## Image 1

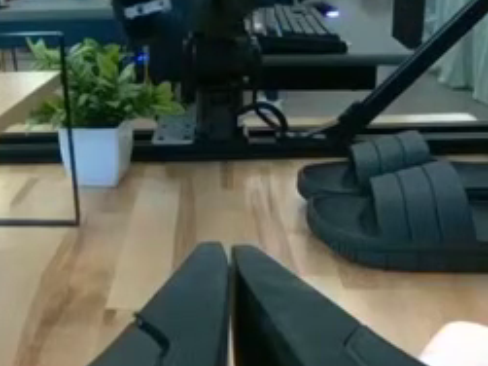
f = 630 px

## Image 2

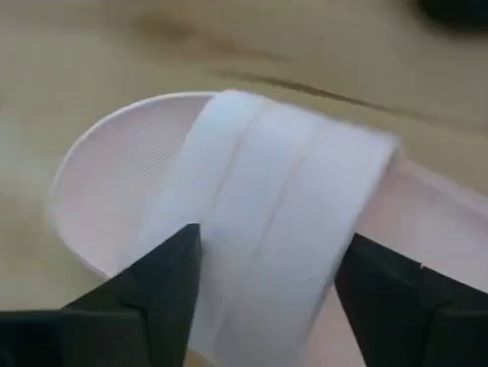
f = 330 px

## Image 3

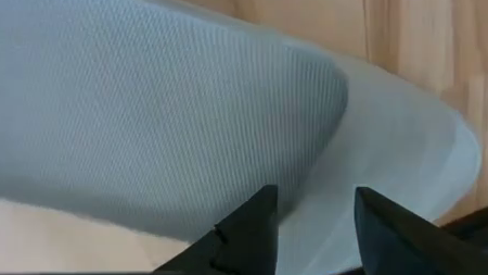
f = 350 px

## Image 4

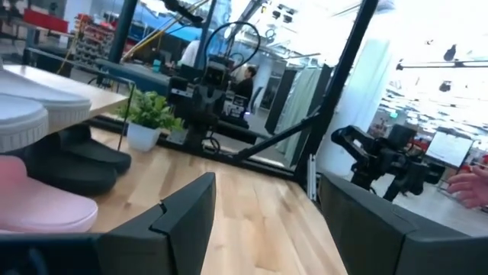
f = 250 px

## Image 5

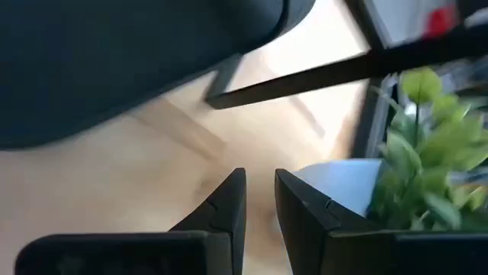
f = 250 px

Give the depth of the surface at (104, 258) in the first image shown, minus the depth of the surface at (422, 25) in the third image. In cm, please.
39.1
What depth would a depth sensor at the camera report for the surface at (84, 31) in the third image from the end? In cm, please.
10.8
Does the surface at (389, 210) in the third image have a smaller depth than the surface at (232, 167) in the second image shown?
Yes.
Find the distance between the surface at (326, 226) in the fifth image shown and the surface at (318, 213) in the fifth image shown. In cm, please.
0.6
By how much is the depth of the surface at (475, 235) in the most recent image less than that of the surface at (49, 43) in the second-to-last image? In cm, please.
395.4
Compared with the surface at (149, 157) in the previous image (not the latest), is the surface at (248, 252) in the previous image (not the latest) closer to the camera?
Yes.
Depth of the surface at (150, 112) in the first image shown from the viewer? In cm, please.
72.1
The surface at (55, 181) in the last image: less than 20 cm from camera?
Yes.
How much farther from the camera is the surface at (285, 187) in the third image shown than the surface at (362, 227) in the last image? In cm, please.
8.6
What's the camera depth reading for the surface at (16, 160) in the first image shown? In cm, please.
76.5
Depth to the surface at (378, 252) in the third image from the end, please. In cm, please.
8.1
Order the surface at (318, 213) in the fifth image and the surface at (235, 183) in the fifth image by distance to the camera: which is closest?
surface at (318, 213) in the fifth image
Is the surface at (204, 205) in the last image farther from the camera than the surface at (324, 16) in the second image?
No.
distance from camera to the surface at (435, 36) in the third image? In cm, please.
15.8
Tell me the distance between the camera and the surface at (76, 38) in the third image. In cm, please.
10.8
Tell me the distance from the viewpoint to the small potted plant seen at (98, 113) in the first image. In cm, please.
68.4
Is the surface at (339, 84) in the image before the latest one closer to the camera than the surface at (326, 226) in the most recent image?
No.
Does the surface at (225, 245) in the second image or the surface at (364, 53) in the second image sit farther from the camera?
surface at (364, 53) in the second image
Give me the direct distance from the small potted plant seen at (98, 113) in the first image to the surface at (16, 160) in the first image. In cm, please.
15.5
